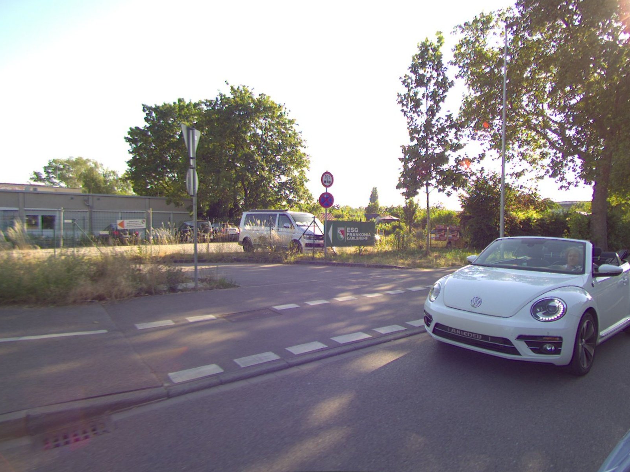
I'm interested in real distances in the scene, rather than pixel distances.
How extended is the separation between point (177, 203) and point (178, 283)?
30.8 metres

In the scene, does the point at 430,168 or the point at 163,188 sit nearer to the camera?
the point at 430,168

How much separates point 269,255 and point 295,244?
3.50 ft

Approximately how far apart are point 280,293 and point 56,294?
3722mm

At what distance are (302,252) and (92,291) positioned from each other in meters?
8.85

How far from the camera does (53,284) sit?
21.7 feet

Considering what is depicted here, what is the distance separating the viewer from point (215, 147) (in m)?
38.7

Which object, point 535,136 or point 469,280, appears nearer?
point 469,280

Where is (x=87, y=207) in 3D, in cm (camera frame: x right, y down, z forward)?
(-2005, -246, 3538)

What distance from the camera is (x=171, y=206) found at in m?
40.3

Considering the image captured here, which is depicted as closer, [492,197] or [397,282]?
[397,282]

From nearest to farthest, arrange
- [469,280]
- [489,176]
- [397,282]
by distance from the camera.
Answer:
[469,280], [397,282], [489,176]

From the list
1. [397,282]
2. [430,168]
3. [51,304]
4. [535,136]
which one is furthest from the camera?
[535,136]

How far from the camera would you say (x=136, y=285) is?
7.68 metres

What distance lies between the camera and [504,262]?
16.9 ft

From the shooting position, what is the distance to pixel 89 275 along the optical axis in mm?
8070

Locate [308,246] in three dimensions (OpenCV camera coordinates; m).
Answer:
(-0.26, 0.42, 15.76)

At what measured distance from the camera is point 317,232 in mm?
15935

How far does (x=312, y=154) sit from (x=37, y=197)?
2665 cm

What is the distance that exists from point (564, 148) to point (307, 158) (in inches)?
1242

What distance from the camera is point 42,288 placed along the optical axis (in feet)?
21.4

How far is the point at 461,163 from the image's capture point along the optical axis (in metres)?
15.2

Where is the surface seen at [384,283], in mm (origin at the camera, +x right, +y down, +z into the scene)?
(1664, 1074, 9213)
